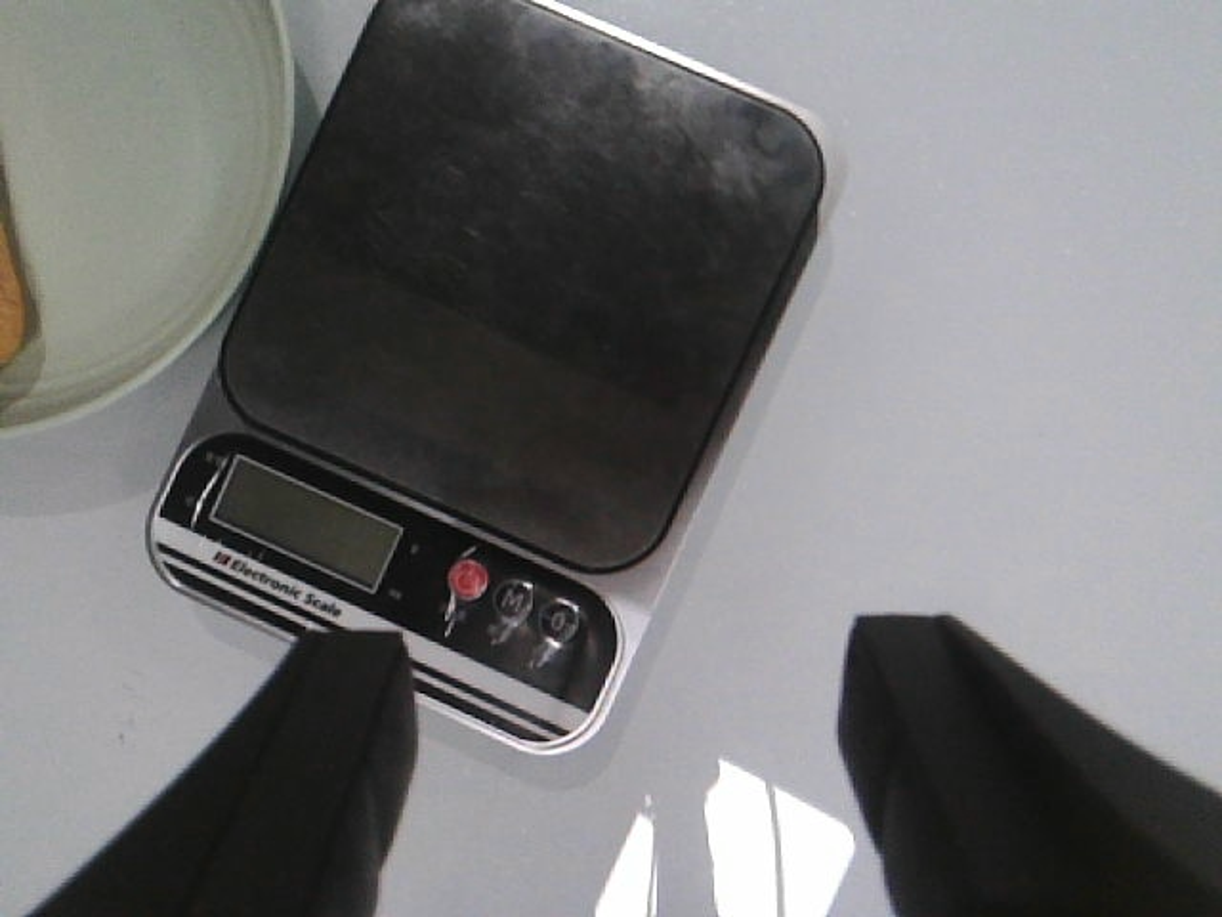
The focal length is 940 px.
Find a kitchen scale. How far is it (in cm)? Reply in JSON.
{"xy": [537, 249], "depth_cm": 26.5}
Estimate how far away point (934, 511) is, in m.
0.297
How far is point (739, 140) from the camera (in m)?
0.264
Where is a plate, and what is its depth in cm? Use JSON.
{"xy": [146, 109], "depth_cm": 30.2}
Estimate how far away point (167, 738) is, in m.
0.303
